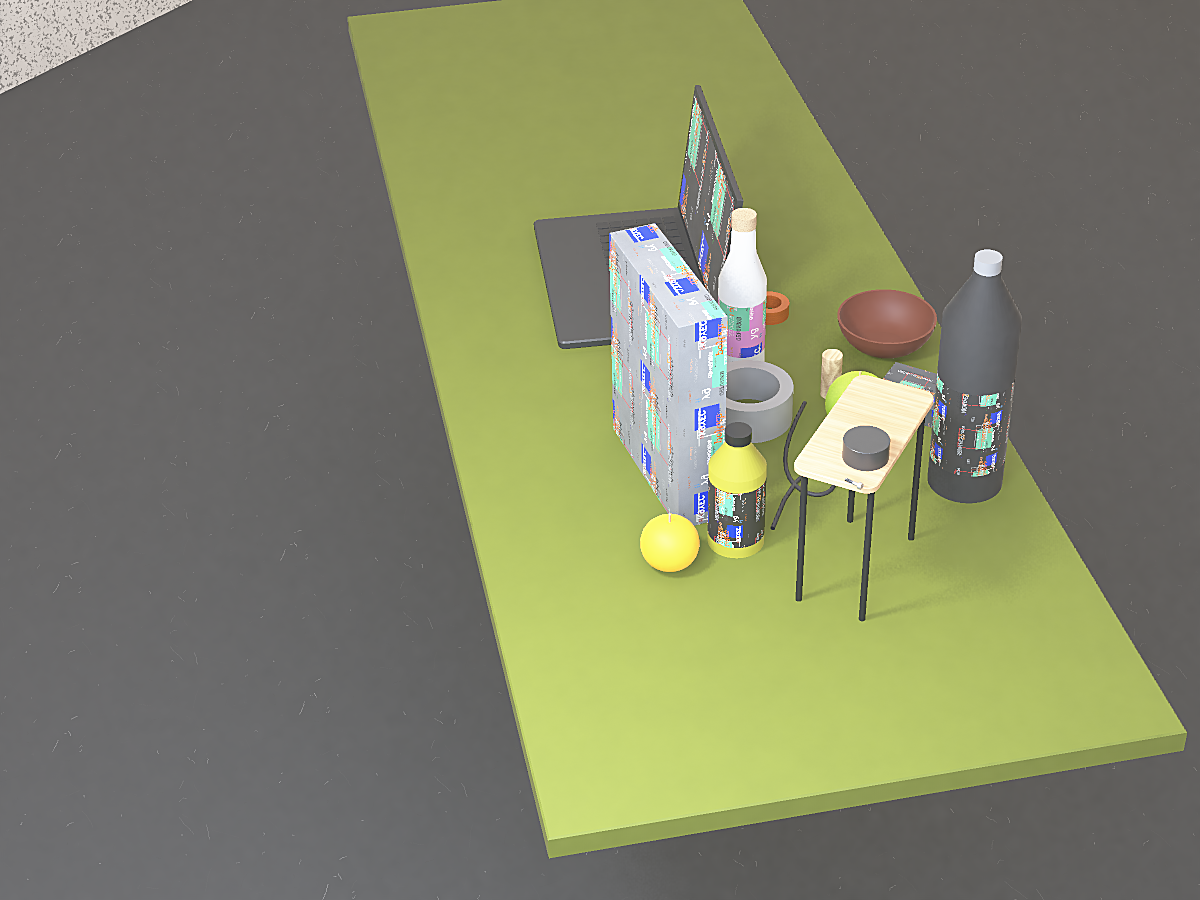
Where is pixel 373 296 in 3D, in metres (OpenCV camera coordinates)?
(-0.463, -0.313, 4.208)

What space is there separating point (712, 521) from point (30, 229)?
2580 mm

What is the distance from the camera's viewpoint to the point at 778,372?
100.30 inches

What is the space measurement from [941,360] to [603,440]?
438 mm

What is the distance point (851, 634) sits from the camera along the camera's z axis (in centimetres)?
223.5

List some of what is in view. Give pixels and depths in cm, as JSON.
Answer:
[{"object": "bottle", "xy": [736, 495], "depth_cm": 228.6}]

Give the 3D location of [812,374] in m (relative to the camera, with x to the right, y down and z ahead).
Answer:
(0.271, -0.096, 2.626)

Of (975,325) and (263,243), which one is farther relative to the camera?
(263,243)

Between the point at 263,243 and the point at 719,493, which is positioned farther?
the point at 263,243

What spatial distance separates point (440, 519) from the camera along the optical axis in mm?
3628

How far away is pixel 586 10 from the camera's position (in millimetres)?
3490

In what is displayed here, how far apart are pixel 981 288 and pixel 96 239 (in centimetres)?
263.3

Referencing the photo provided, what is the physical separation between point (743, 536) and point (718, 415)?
0.140 metres

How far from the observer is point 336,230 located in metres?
4.419

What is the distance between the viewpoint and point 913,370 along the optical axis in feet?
8.462

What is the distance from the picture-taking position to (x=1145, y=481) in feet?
12.037

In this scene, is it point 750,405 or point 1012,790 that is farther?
point 1012,790

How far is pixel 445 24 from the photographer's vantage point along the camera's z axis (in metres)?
3.459
